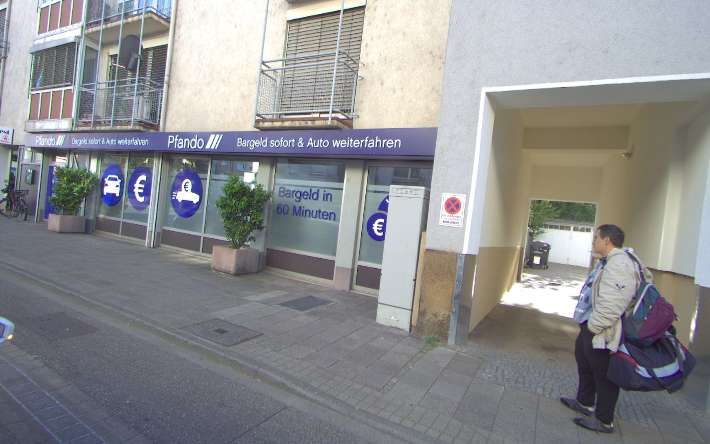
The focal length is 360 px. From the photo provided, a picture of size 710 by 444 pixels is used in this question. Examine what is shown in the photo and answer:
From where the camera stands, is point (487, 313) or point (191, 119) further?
point (191, 119)

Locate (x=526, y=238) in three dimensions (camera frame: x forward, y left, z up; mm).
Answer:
(13764, -6416, -244)

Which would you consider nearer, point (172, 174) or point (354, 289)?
point (354, 289)

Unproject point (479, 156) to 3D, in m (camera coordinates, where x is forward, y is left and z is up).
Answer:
(4.51, -1.52, 0.90)

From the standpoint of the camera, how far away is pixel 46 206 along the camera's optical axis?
12754 mm

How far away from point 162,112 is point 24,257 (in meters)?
4.48

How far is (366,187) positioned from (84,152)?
1017cm

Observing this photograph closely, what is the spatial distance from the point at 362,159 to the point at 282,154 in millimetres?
1618

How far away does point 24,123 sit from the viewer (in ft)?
44.5

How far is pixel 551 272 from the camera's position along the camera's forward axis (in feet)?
62.8

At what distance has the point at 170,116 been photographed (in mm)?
9552

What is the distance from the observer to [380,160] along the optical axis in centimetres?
660

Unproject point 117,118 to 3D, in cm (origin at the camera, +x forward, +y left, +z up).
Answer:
(1058, 693, 317)

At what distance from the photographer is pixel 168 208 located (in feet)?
32.0

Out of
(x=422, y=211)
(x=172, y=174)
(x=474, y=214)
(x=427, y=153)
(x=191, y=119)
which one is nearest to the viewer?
(x=474, y=214)

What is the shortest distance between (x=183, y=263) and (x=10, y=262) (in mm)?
2819

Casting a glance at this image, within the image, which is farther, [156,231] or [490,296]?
[156,231]

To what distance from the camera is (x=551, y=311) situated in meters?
7.88

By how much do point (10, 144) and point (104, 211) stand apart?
6242 mm

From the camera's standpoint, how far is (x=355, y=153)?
6.37m

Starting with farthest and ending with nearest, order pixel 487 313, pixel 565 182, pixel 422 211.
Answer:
pixel 565 182, pixel 487 313, pixel 422 211

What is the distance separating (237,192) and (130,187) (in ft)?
17.5

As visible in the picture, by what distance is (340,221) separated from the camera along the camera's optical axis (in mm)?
7024
